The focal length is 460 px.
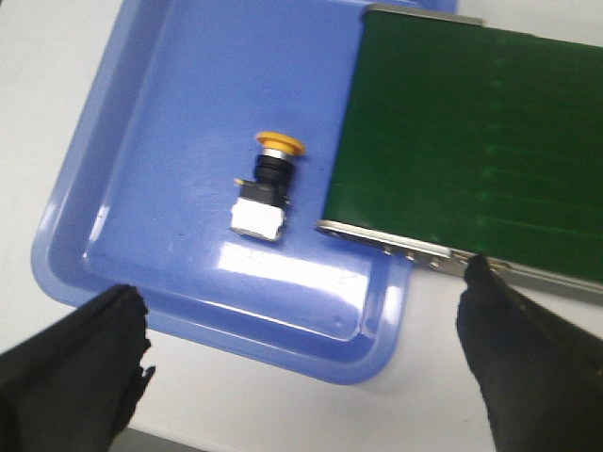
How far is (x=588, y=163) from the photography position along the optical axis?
276 millimetres

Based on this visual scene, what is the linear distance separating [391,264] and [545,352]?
9.49 inches

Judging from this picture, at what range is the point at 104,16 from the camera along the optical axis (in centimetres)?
41.1

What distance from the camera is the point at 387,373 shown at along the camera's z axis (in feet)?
1.039

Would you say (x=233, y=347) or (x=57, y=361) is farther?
(x=233, y=347)

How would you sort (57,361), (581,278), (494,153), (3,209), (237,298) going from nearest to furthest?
(57,361), (581,278), (494,153), (237,298), (3,209)

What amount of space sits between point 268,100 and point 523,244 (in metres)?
0.217

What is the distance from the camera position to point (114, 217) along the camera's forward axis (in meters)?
0.361

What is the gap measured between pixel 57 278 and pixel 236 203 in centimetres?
13.5

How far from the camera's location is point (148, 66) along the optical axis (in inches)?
15.39

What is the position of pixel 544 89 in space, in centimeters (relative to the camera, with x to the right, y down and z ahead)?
(15.1, -7.2, 29.1)

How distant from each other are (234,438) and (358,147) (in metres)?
0.212

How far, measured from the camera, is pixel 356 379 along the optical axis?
29.4 centimetres

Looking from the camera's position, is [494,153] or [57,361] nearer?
[57,361]

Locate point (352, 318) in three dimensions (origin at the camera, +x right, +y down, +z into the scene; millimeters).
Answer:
(36, 80, 327)

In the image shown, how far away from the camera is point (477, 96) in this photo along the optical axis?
0.294 meters

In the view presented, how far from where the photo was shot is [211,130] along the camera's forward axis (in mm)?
373

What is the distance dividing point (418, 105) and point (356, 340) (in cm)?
16.4

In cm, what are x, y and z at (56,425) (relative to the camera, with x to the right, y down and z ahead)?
(-3.7, 3.3, 6.9)

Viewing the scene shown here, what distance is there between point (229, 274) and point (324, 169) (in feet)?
0.354

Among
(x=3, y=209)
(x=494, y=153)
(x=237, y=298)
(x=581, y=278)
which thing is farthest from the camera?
(x=3, y=209)

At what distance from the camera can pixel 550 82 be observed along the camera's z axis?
0.292 metres

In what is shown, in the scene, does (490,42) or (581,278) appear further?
(490,42)
